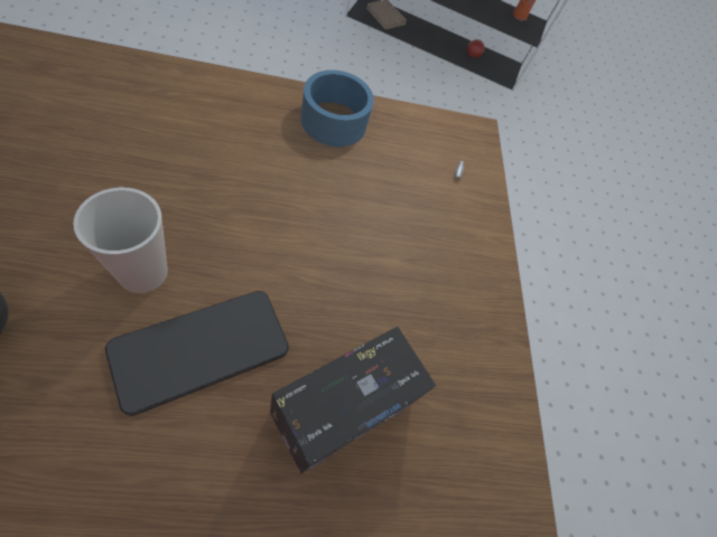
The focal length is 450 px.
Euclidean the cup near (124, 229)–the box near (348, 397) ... 271 millimeters
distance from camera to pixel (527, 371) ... 504 millimeters
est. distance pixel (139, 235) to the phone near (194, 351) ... 130 millimeters
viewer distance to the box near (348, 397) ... 376 millimeters
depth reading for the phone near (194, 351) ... 436 millimeters
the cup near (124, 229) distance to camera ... 442 millimeters
